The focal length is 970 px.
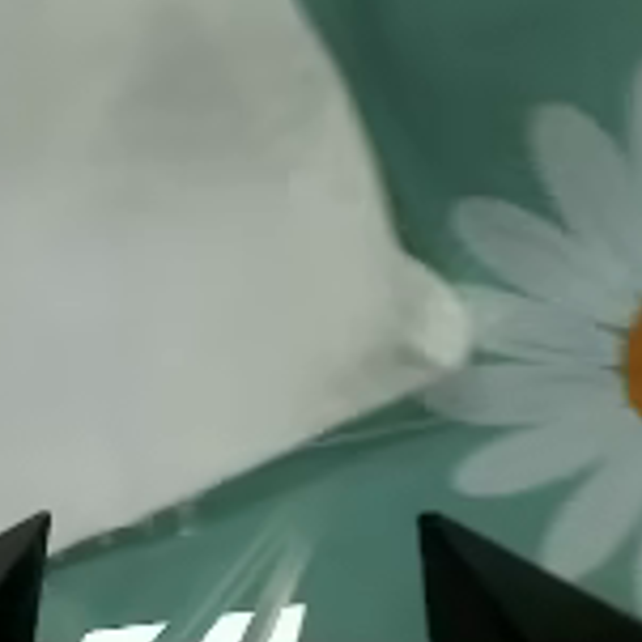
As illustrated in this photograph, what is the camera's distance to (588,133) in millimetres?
205

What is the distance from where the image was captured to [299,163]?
0.232 meters

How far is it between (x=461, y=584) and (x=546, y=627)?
0.031 metres

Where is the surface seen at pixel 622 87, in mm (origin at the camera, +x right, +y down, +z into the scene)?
(59, -46, 200)

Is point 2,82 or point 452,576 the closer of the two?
point 452,576

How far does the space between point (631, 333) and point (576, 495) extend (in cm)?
4.3

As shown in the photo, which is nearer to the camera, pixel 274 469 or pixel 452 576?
pixel 452 576

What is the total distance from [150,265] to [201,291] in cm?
1.6

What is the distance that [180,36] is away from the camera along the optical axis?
0.766 feet

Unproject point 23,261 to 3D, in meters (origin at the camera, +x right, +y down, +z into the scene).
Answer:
(-0.087, -0.017, 0.278)

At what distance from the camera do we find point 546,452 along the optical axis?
0.767 ft

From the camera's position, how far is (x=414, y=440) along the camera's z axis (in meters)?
0.246

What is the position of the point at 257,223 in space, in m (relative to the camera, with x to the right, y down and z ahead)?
(-0.016, -0.024, 0.242)

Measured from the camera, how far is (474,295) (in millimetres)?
227

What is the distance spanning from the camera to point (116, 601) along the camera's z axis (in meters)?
0.311

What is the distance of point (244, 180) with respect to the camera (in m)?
0.240

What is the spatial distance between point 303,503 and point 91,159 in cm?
11.0

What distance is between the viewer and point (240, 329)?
0.255 m

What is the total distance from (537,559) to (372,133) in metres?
0.111

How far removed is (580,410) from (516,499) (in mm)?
30
